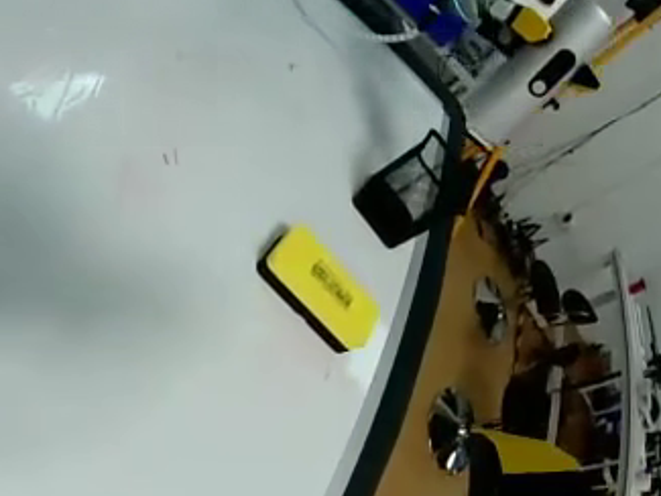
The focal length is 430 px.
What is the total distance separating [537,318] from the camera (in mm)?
2763

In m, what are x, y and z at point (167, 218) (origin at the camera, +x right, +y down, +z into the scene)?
(-0.120, -0.022, 0.303)

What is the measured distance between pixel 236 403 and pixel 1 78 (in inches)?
12.38

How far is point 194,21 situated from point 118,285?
0.323 meters

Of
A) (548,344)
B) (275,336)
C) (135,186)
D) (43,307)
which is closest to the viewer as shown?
(43,307)

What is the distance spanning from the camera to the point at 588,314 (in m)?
1.684

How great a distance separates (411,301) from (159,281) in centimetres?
28.1

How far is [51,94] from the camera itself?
27.1 centimetres

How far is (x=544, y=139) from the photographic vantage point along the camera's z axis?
2.391 metres

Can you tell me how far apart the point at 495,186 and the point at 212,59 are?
2.646 meters

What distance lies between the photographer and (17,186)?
9.07 inches

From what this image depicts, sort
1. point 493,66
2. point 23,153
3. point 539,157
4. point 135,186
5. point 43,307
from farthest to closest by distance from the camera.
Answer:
point 539,157
point 493,66
point 135,186
point 23,153
point 43,307

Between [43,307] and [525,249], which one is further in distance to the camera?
[525,249]

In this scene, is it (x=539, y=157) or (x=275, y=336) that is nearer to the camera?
(x=275, y=336)

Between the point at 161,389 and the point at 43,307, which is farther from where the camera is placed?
the point at 161,389

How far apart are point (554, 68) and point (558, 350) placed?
1395 mm

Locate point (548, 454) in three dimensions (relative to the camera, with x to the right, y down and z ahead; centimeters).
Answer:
(5.3, 4.6, 8.2)

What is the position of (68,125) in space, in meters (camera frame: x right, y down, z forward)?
(-0.195, -0.097, 0.273)

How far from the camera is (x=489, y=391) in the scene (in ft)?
6.531

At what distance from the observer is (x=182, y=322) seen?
280 mm

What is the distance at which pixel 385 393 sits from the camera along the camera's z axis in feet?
1.284

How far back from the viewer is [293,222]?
15.29 inches

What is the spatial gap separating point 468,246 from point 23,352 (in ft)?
7.761
